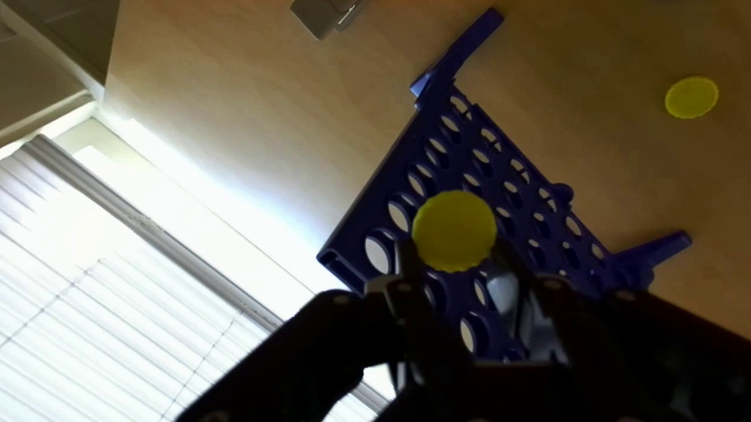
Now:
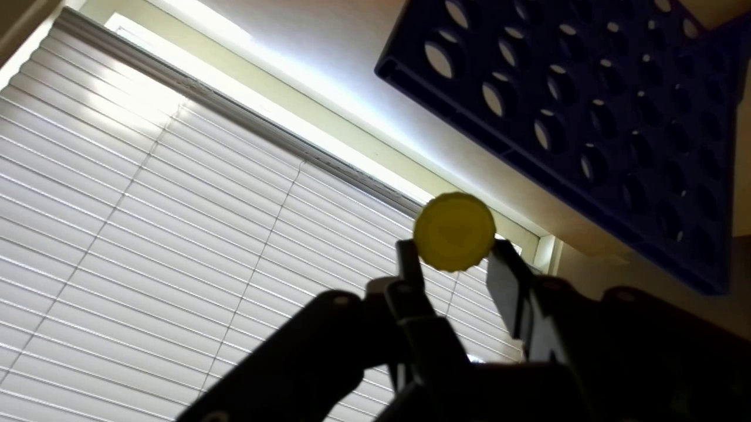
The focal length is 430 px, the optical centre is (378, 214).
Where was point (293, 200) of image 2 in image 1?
[217, 351]
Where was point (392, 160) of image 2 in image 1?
hidden
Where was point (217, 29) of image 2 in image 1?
[185, 176]
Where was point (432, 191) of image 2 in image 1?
hidden
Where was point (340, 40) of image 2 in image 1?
[299, 205]
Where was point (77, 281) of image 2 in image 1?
out of view
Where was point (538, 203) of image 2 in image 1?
hidden
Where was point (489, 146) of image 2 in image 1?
hidden
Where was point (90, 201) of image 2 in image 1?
out of view
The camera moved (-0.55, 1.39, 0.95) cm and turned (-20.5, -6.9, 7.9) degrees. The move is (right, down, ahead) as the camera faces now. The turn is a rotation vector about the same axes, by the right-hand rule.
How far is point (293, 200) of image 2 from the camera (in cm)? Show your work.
Match in image 1: (217, 351)
Lens distortion: small
Corrected for the turn = (217, 351) rotated by (20.5, 6.9, -7.9) degrees = (289, 207)
Disparity in y = 207 − 200 = 7 px, too small to triangulate
Estimated depth ≈ 65.6 cm
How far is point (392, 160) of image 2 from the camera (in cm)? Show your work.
Match in image 1: hidden, so can't triangulate
Estimated depth ≈ 77.8 cm
